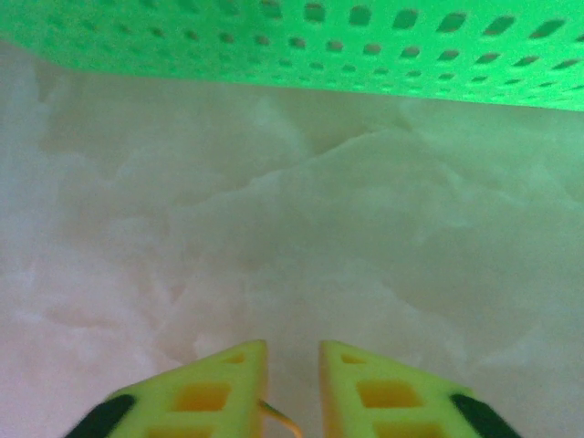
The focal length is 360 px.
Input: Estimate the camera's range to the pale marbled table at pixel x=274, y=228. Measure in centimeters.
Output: 11.1 centimeters
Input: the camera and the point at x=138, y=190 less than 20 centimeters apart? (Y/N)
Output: Y
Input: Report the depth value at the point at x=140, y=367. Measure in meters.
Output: 0.107 meters
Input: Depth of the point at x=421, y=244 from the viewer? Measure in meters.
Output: 0.108 meters
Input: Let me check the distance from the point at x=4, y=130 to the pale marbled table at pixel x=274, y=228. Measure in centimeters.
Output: 9.8 centimeters
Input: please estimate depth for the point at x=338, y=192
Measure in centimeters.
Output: 11.2 centimeters
